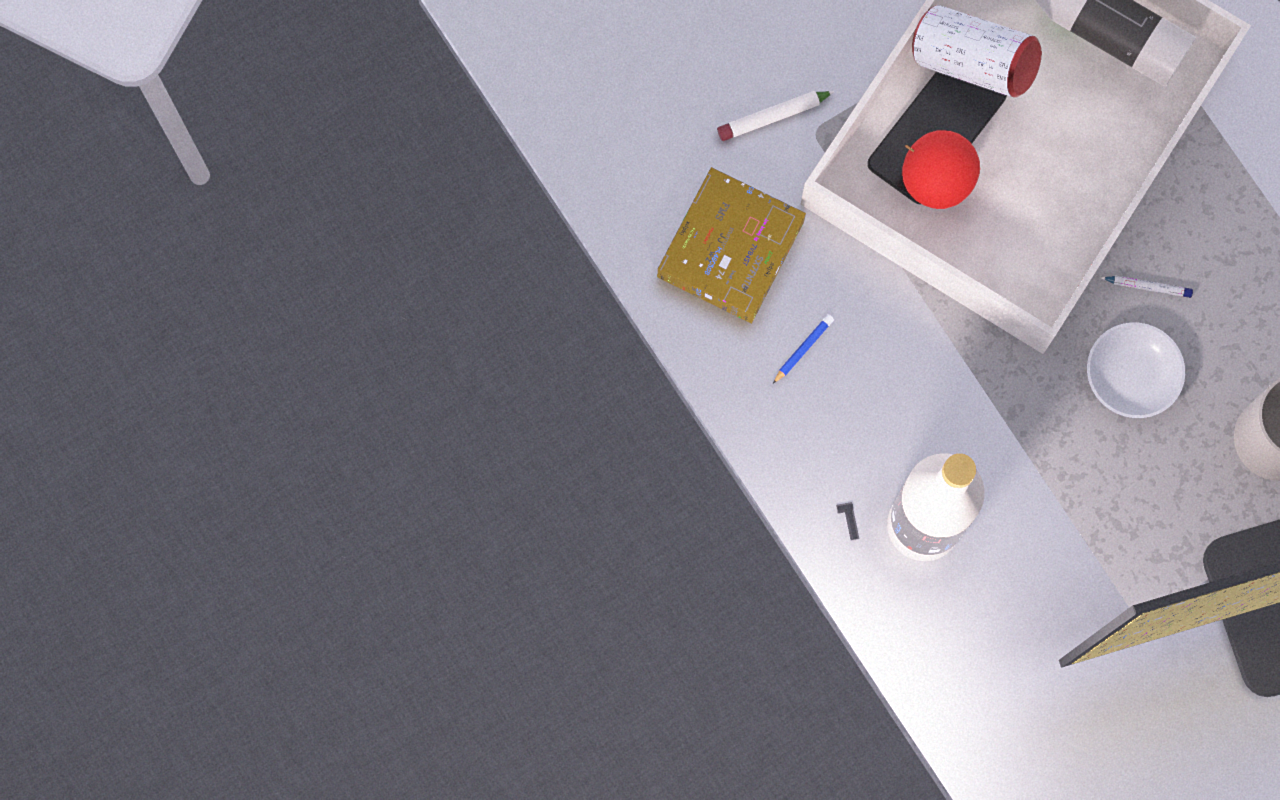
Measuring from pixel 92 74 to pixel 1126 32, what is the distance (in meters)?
1.640

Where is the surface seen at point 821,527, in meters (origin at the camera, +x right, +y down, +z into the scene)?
(0.187, 0.131, 2.680)

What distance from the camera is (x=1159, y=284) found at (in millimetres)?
2727

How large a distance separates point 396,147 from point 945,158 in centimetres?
121.6

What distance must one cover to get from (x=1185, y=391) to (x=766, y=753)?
1.009 meters

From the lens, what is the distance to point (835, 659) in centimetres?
352.9

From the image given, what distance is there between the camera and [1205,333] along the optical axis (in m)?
2.725

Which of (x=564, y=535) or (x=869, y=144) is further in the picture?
(x=564, y=535)

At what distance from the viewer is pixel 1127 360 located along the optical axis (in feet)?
8.907

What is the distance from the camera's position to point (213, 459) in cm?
358.7

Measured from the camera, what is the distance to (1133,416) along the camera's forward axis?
268.3 cm

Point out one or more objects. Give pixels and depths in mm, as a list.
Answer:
- marker (772, 114): 2760 mm
- bowl (1136, 370): 2712 mm

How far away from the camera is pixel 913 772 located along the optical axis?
3497 mm

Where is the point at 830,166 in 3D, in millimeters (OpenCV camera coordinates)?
(201, -246, 2737)

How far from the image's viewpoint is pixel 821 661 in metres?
3.529

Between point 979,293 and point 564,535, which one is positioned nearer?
point 979,293

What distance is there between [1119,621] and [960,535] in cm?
36.5

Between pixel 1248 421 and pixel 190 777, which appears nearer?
pixel 1248 421
